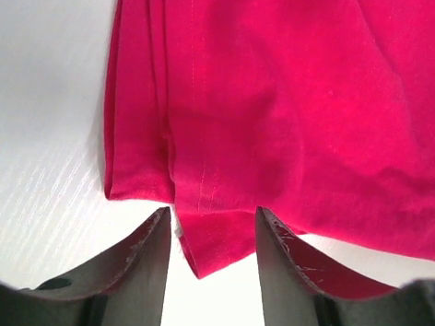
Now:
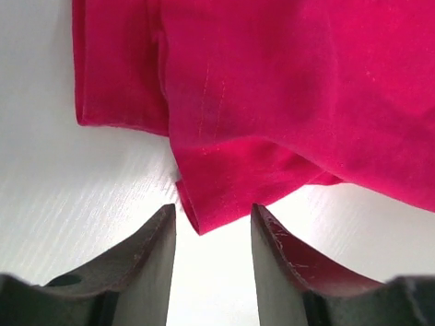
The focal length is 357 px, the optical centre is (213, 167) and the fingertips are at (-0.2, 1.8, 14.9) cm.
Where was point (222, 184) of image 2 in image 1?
[216, 239]
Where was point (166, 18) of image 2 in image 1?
[173, 123]
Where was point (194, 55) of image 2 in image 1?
[194, 150]
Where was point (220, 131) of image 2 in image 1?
[214, 205]
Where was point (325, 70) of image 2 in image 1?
[292, 155]
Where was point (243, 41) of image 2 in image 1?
[230, 135]
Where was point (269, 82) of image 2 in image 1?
[250, 167]
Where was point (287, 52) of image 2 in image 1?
[262, 143]
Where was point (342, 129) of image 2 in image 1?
[308, 194]
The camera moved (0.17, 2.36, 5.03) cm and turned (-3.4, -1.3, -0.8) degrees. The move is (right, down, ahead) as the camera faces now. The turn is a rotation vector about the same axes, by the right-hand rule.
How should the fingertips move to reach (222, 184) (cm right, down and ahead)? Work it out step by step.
Match in image 1: (216, 239)
Lens distortion: small
Without the rotation = (216, 239) rotated by (3.4, 1.3, 0.8) degrees = (223, 217)
Shift in y = 217 − 184 = 33 px
Pixels from centre = 217 − 167 = 50 px
Depth = (focal length × move down − pixels from centre × move ahead) ÷ shift = (357 × 2.36 − 50 × 5.03) ÷ 33 = (842.52 − 251.5) ÷ 33 = 591.02 ÷ 33 = 17.9 cm
Right of the camera = (x − centre x) × depth ÷ focal length = (222 − 213) × 17.9 ÷ 357 = 0.5 cm
Down from the camera = (y − centre y) × depth ÷ focal length = (184 − 167) × 17.9 ÷ 357 = 0.9 cm
Offset = (right, down, depth) − fingertips = (0.5, 0.9, 17.9) − (-0.2, 1.8, 14.9) = (0.7, -0.9, 3.0) cm
Between the fingers? no
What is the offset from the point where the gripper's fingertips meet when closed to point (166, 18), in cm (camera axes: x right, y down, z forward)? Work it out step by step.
Match in image 1: (173, 123)
Lens distortion: small
Without the rotation = (173, 123) rotated by (3.4, 1.3, 0.8) degrees = (182, 101)
Shift in y = 101 − 18 = 83 px
Pixels from centre = 101 − 167 = -66 px
Depth = (focal length × move down − pixels from centre × move ahead) ÷ shift = (357 × 2.36 − (-66) × 5.03) ÷ 83 = (842.52 − (-331.98)) ÷ 83 = 1174.5 ÷ 83 = 14.2 cm
Right of the camera = (x − centre x) × depth ÷ focal length = (166 − 213) × 14.2 ÷ 357 = -1.9 cm
Down from the camera = (y − centre y) × depth ÷ focal length = (18 − 167) × 14.2 ÷ 357 = -5.9 cm
Offset = (right, down, depth) − fingertips = (-1.9, -5.9, 14.2) − (-0.2, 1.8, 14.9) = (-1.7, -7.7, -0.7) cm
Between the fingers? no
